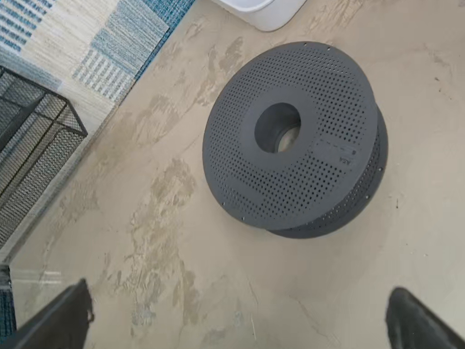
Q: I want to know the distance between the gripper fingertips and the grey spool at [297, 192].
Options: 203 millimeters | 683 millimeters | 372 millimeters | 110 millimeters
A: 203 millimeters
